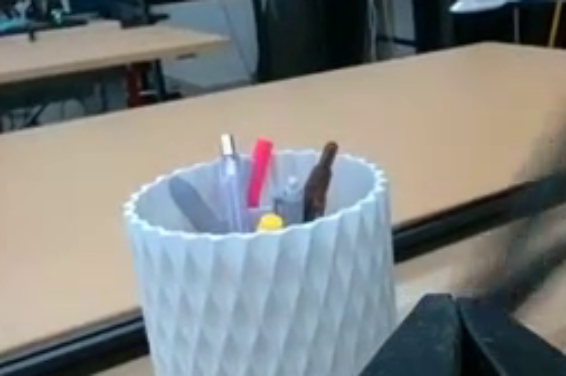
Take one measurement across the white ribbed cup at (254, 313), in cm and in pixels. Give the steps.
Real span ≈ 11.1 cm
Edges: (145, 321), (395, 304)
Span in pixels = √((395 − 145)² + (321 − 304)²) = 251 px
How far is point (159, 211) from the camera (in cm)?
34.2
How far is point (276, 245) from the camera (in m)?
0.281
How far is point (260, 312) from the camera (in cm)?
28.9
